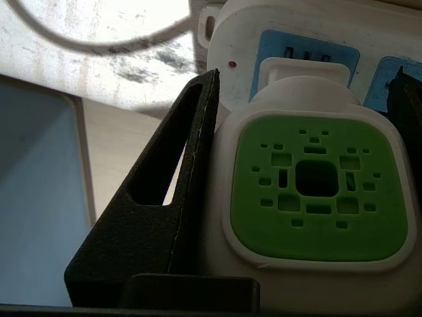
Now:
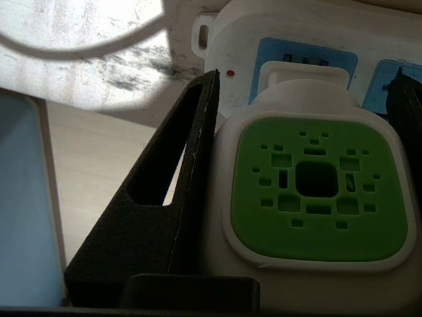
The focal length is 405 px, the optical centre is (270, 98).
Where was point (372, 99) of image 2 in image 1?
[374, 96]
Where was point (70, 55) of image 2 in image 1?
[83, 48]
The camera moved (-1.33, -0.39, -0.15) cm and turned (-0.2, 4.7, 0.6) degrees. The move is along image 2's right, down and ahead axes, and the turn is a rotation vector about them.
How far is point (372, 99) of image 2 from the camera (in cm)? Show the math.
Same point in image 1: (374, 96)
Lens distortion: small
Without the rotation = (374, 96) rotated by (0.2, -4.7, -0.6) degrees = (339, 94)
Parallax in x = 339 - 372 = -33 px
Pixels from centre = 339 - 270 = 69 px
Depth = (focal length * move right - pixels from centre * move ahead) / parallax = (405 * (-1.33) - 69 * (-0.15)) / (-33) = (-538.65 - (-10.35)) / (-33) = -528.3 / (-33) = 16.0 cm
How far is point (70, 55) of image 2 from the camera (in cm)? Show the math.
Same point in image 1: (83, 48)
Lens distortion: small
Without the rotation = (83, 48) rotated by (0.2, -4.7, -0.6) degrees = (40, 47)
Parallax in x = 40 - 70 = -30 px
Pixels from centre = 40 - 270 = -230 px
Depth = (focal length * move right - pixels from centre * move ahead) / parallax = (405 * (-1.33) - (-230) * (-0.15)) / (-30) = (-538.65 - 34.5) / (-30) = -573.15 / (-30) = 19.1 cm
